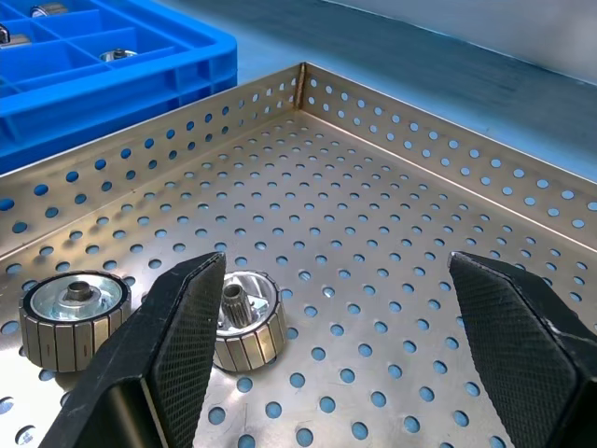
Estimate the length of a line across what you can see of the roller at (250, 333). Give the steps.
Physical size ≈ 3.8 cm
Edges: (248, 370), (255, 271)
Size in pixels = √((255 - 248)² + (370 - 271)²) = 99 px
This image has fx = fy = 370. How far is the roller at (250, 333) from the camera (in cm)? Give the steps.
Distance from the camera = focal length × physical size / size in pixels = 370 × 3.8 / 99 = 14.2 cm
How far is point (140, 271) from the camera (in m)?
0.178
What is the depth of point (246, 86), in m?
0.254
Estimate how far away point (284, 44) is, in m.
0.409
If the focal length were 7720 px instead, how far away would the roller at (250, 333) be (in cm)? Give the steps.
Distance from the camera = focal length × physical size / size in pixels = 7720 × 3.8 / 99 = 296.3 cm
